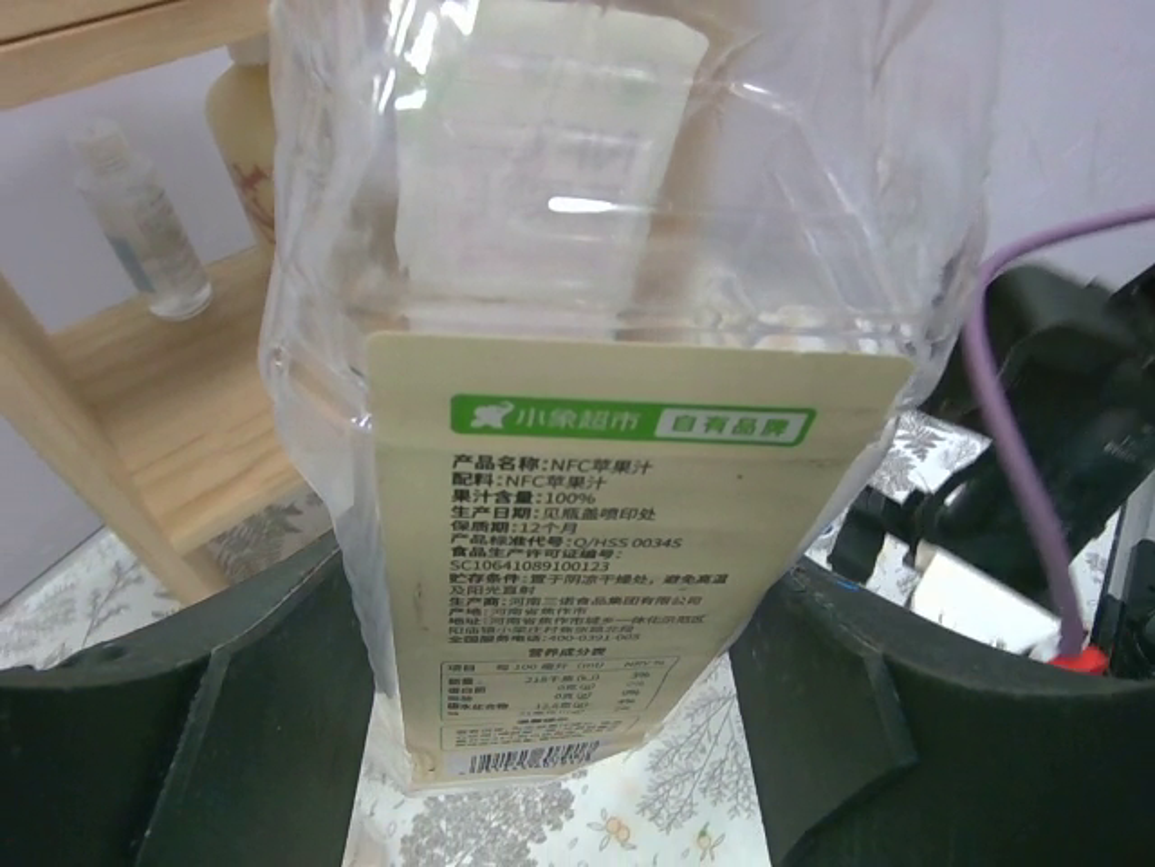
true width of the bottle @ [118, 181] = 4.0 cm
the white cap @ [101, 149] width, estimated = 2.5 cm
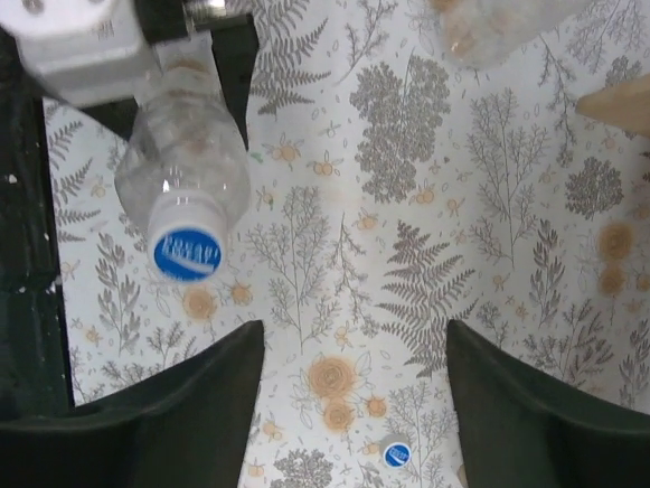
true width of the blue label @ [187, 254] = 2.4 cm
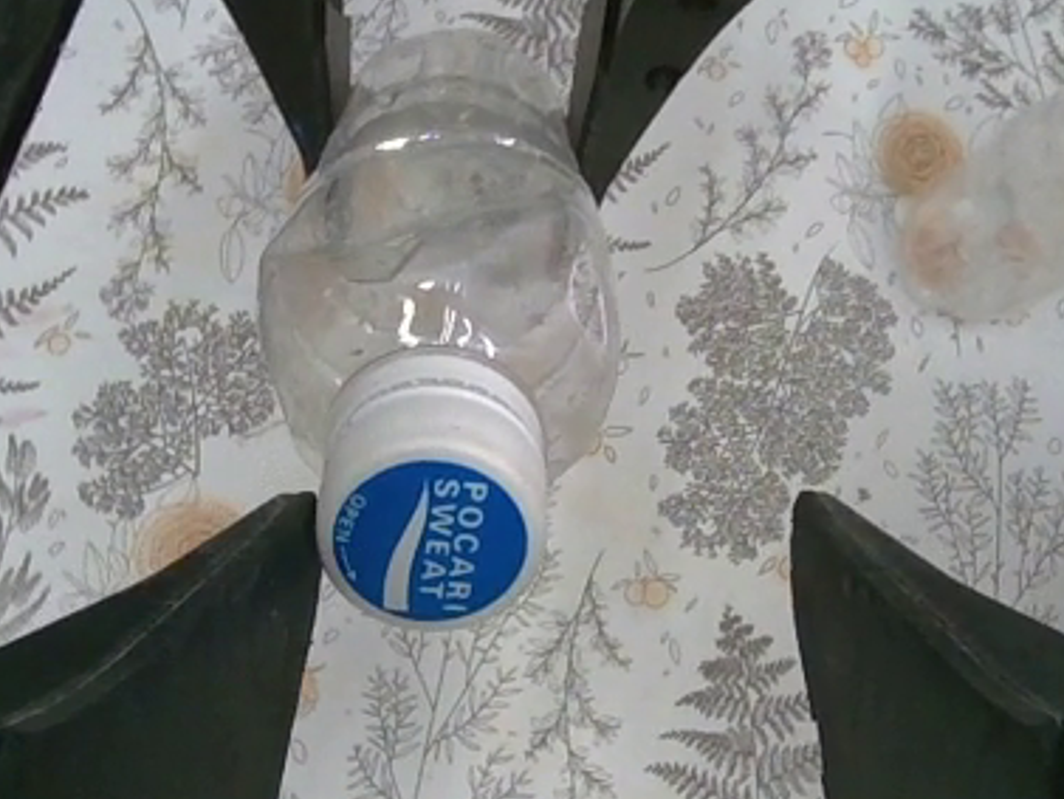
true width of the cap @ [433, 506] = 2.8 cm
